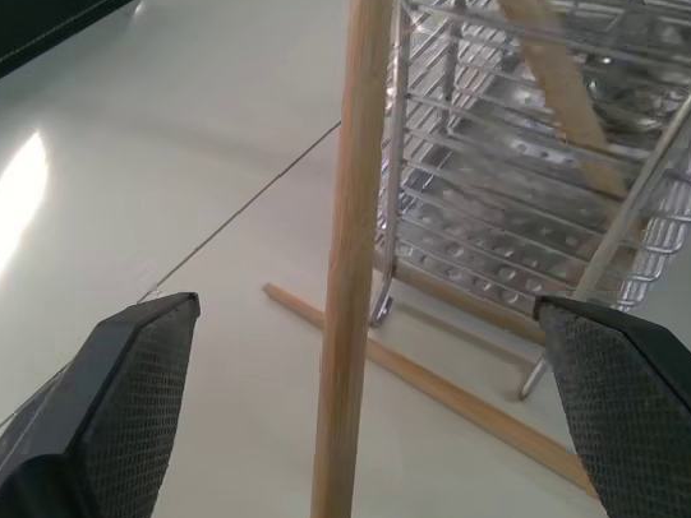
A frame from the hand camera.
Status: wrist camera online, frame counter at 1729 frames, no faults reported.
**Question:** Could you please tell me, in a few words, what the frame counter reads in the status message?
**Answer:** 1729 frames

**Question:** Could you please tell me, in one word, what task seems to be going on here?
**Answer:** Grasping

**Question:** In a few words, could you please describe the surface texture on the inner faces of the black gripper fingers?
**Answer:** A fine, grid-like texture

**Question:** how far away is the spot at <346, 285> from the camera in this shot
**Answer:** about 3.3 inches

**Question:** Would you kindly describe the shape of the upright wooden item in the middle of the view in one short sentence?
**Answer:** It is a long, thin, straight rod.

